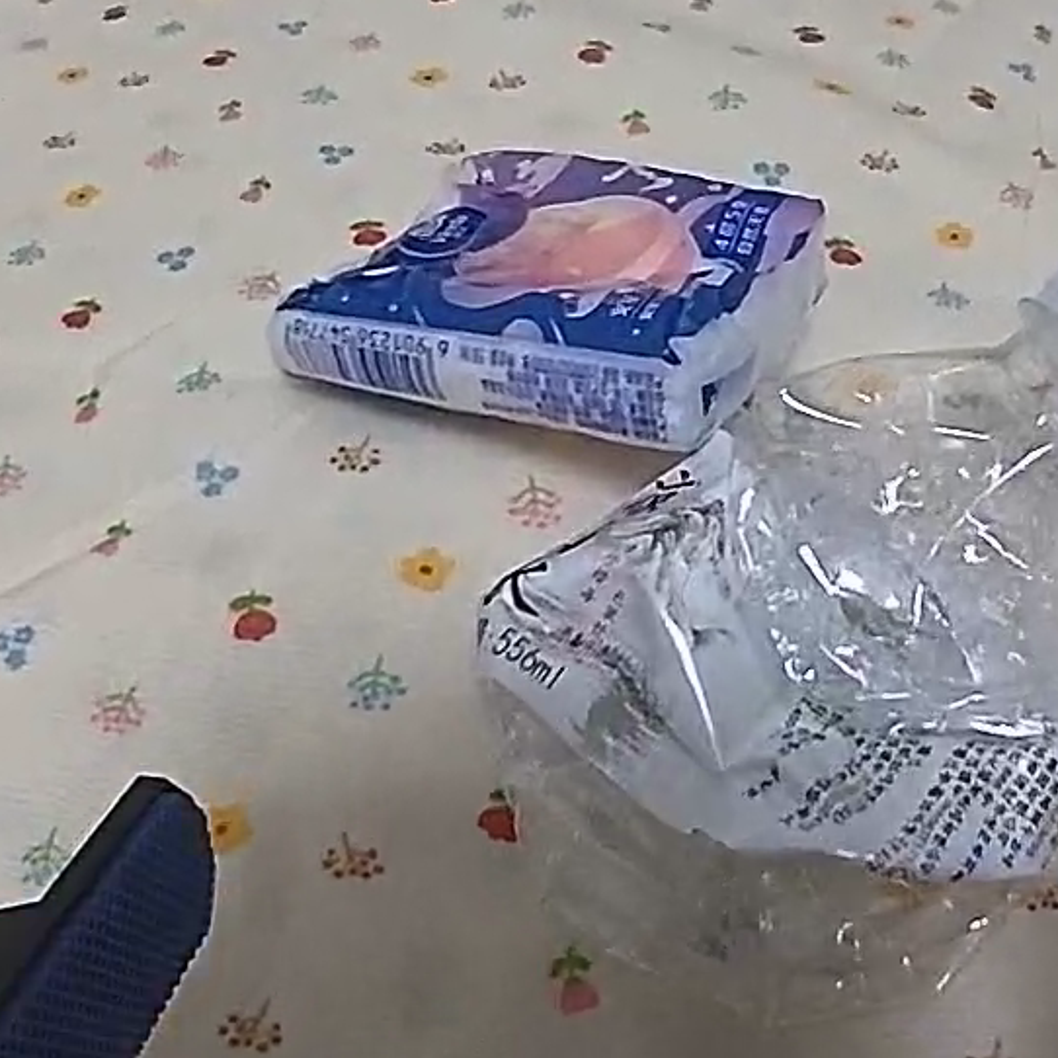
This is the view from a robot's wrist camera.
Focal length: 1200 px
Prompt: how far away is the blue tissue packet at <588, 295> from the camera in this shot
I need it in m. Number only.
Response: 0.169

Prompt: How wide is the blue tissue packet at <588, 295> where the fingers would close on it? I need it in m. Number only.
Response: 0.068

